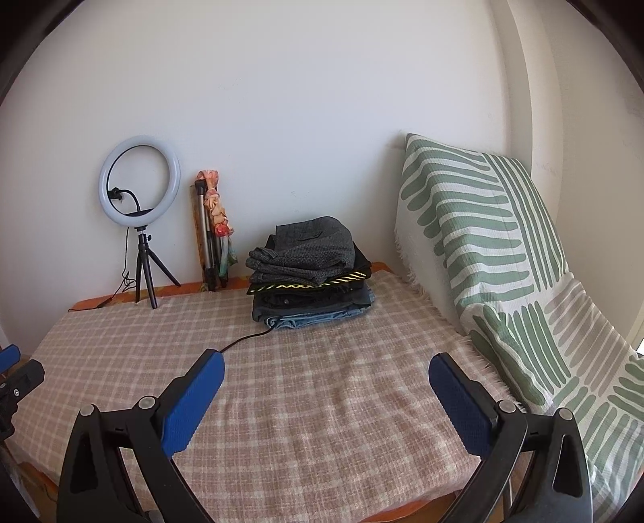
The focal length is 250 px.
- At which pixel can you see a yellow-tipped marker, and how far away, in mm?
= yellow-tipped marker not visible
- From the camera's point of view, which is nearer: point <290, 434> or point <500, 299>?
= point <290, 434>
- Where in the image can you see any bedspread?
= <322, 402>
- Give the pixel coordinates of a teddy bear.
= not in view
